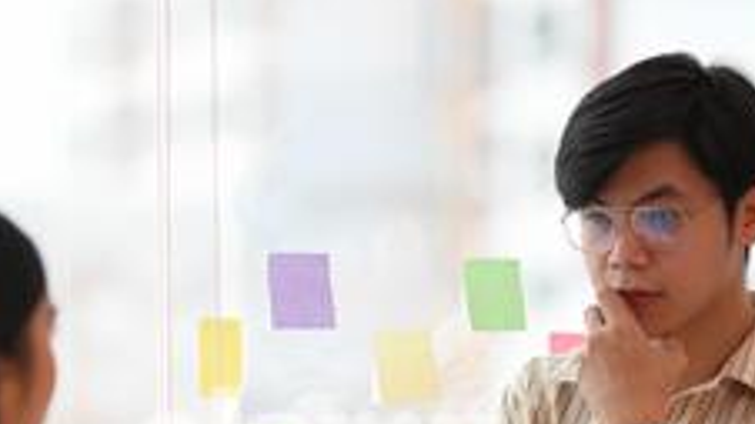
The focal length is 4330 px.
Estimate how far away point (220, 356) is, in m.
6.106
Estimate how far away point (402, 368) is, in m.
6.160
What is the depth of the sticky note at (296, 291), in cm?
613.7
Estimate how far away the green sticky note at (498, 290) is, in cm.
624.1
